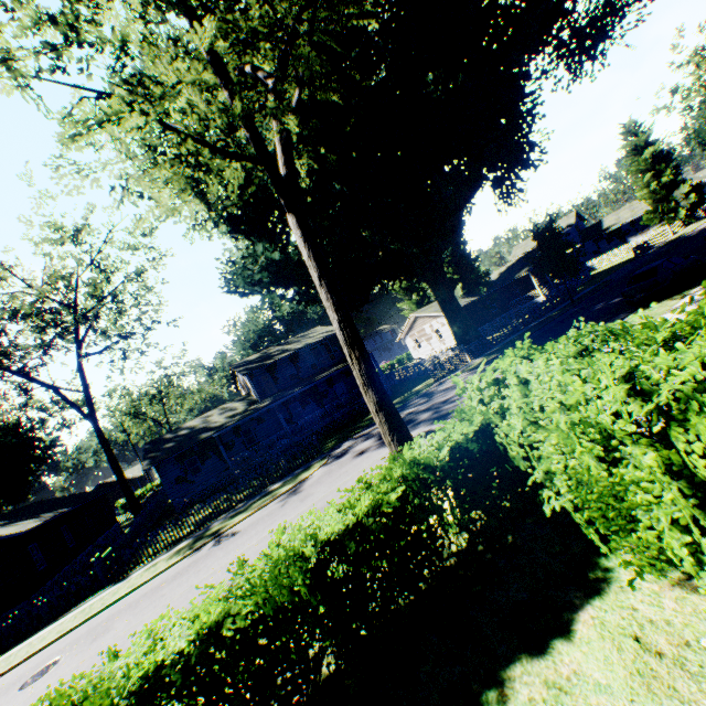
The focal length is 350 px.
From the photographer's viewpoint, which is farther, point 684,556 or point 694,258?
point 694,258

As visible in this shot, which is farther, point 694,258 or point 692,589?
point 694,258

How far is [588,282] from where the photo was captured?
135ft

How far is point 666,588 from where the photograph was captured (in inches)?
167

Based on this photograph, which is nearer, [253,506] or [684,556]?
[684,556]

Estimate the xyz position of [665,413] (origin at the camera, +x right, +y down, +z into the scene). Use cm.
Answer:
(291, 56, 329)

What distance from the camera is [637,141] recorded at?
149ft

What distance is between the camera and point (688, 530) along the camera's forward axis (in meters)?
3.83

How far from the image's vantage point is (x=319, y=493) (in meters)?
14.9

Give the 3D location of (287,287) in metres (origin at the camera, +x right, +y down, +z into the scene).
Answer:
(-4.77, -4.77, 25.66)

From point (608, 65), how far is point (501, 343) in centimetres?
1966

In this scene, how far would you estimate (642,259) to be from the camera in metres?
36.0

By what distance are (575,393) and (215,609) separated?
517 cm

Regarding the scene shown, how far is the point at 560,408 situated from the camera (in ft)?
14.4

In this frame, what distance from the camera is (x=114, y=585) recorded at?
17031 mm

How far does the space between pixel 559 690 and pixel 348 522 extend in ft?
9.45

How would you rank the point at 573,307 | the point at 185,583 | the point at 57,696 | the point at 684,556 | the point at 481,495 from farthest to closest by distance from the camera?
the point at 573,307 → the point at 185,583 → the point at 481,495 → the point at 57,696 → the point at 684,556

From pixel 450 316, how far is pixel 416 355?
2044 centimetres

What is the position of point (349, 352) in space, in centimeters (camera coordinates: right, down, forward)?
(-11, -2, 1012)

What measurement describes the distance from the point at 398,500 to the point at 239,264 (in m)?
27.4

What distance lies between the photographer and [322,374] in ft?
105

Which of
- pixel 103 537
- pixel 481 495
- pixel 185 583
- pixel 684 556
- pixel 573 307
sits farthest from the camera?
pixel 103 537

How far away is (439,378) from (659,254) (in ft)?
85.2
